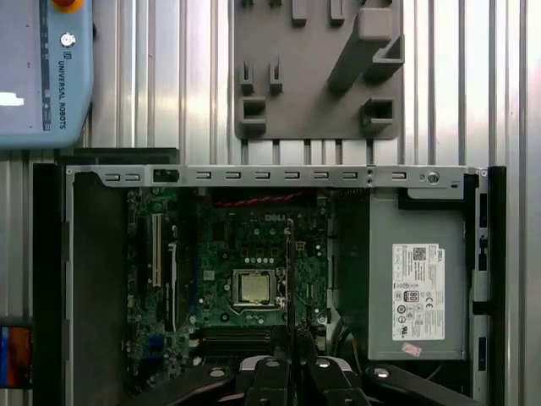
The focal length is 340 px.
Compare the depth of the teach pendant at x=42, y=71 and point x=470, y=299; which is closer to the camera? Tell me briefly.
point x=470, y=299
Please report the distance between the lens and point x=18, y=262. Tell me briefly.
Maybe 41.7 cm.
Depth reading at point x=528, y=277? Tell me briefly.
About 42.5 cm.
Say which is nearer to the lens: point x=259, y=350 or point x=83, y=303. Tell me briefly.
Point x=83, y=303 sits closer.
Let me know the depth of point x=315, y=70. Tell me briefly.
Roughly 41.6 cm from the viewpoint.
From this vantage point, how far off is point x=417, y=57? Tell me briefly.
I'd estimate 42.4 cm.
